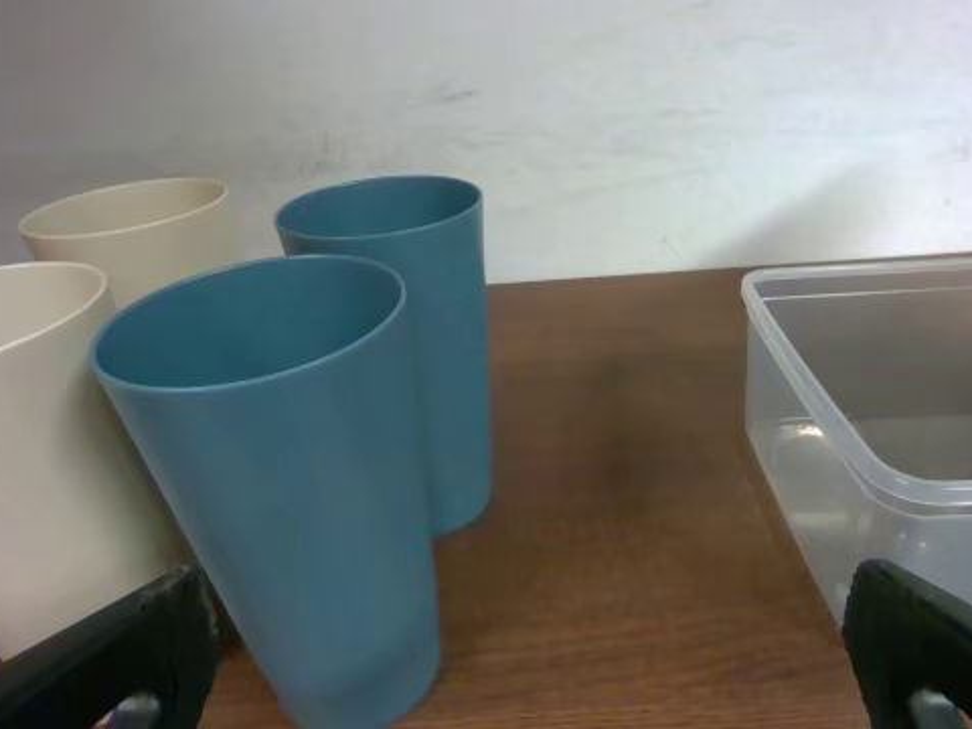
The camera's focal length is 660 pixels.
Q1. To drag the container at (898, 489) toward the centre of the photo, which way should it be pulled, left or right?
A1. Left

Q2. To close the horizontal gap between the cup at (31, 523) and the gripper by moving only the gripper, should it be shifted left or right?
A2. Left

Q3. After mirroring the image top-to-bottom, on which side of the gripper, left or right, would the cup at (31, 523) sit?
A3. Left

